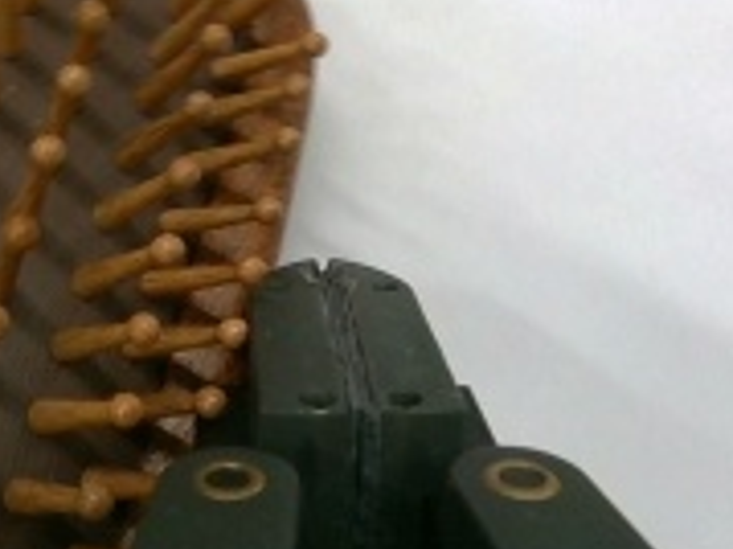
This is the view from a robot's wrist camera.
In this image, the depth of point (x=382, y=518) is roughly 3 in.
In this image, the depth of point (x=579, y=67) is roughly 6 in.
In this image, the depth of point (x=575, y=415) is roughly 5 in.
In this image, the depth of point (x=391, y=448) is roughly 3 in.
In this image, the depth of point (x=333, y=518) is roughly 3 in.
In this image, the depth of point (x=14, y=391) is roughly 3 in.
